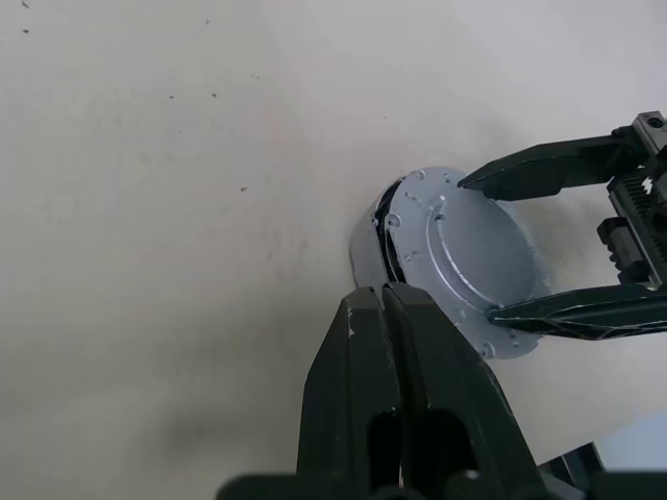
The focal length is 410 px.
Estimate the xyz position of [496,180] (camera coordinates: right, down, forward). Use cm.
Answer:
(7.6, -3.4, 19.1)

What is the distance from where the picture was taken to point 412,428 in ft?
0.207

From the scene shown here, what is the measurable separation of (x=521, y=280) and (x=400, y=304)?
0.120 meters

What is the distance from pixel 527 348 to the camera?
0.168 metres

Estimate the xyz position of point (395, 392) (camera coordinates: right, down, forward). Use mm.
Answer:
(9, 21, 63)

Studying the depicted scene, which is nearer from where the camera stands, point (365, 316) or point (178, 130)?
point (365, 316)

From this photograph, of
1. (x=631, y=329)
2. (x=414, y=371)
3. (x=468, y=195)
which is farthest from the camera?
(x=468, y=195)

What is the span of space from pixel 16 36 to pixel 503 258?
0.227 metres

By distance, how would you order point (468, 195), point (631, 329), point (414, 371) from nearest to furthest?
point (414, 371), point (631, 329), point (468, 195)

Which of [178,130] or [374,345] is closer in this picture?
[374,345]

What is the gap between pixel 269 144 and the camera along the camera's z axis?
201mm

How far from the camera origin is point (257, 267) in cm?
17.6

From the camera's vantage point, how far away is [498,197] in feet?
0.649

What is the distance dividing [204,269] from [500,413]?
13.1cm

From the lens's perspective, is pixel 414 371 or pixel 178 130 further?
pixel 178 130

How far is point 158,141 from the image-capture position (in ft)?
0.583

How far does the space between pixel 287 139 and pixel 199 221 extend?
0.064 metres

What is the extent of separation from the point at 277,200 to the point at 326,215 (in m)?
0.025

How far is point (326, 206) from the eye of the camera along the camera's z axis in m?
0.201

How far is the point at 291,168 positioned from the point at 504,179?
0.101 meters

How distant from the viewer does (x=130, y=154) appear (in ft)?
0.560

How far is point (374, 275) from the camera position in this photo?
0.168m

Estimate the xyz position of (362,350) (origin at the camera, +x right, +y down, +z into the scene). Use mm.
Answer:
(5, 17, 70)
